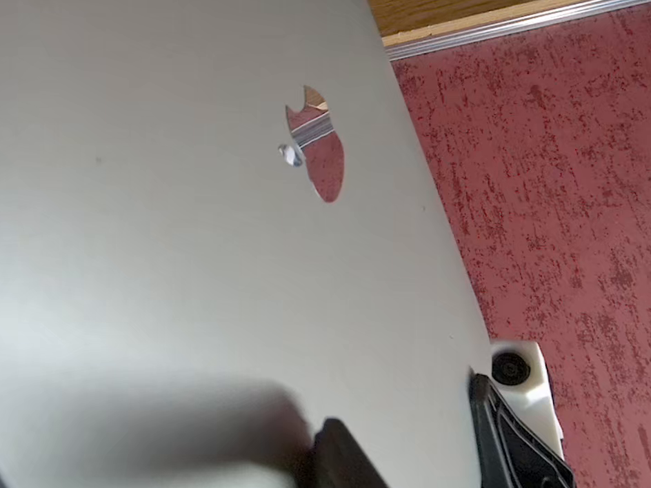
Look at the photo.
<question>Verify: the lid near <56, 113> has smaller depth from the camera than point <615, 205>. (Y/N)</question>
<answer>Y</answer>
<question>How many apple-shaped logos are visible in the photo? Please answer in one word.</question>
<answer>One</answer>
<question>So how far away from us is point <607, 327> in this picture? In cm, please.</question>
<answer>Estimated at 73.5 centimeters.</answer>
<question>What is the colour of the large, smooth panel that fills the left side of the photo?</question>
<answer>Silver-grey</answer>
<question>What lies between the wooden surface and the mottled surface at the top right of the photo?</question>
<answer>A ridged metallic strip lies between the wooden surface and the mottled surface.</answer>
